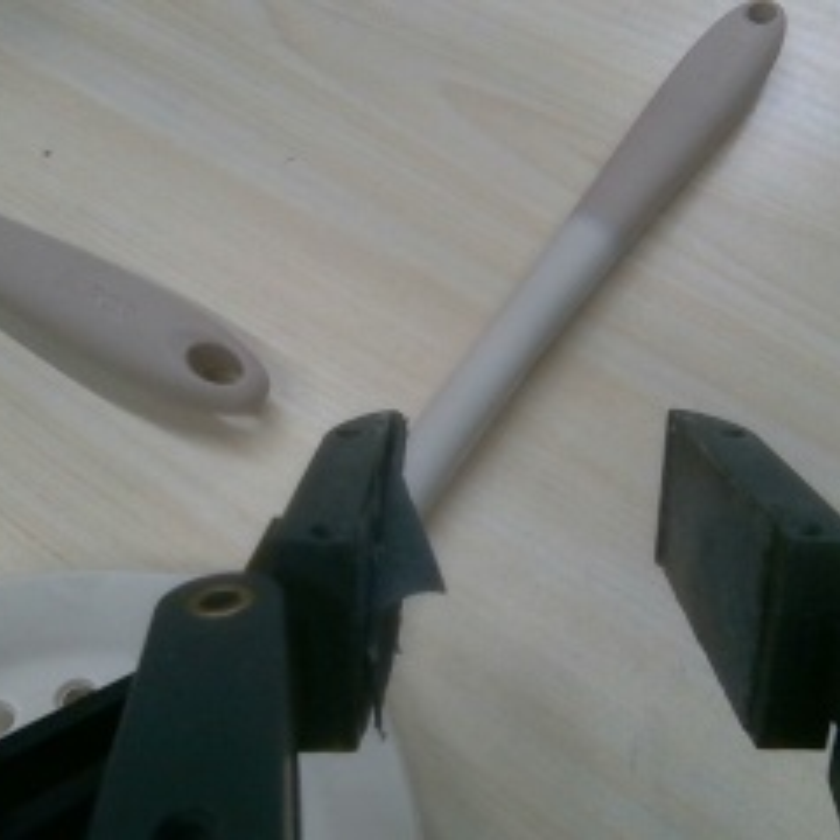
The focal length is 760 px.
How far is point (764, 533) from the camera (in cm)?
7.5
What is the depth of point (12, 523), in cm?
16.5
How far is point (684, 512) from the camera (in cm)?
9.7
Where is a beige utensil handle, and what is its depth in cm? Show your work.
Position in the image: (40, 288)
Endpoints: (51, 340), (89, 254)
Size in the image = sqrt((89 - 51)^2 + (340 - 254)^2) = 94 px
True size ≈ 2.2 cm
Distance = focal length * true size / size in the image = 760 * 2.2 / 94 = 17.8 cm
